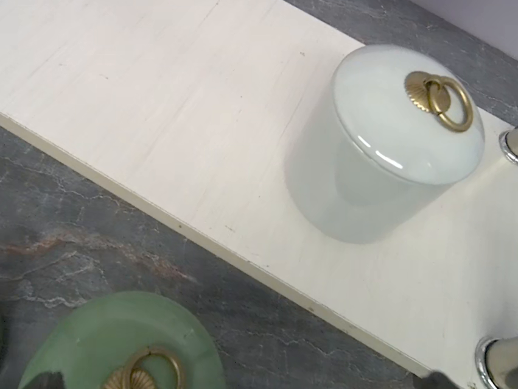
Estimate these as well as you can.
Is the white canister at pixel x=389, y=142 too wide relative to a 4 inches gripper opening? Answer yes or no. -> no
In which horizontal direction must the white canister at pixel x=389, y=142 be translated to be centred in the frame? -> left
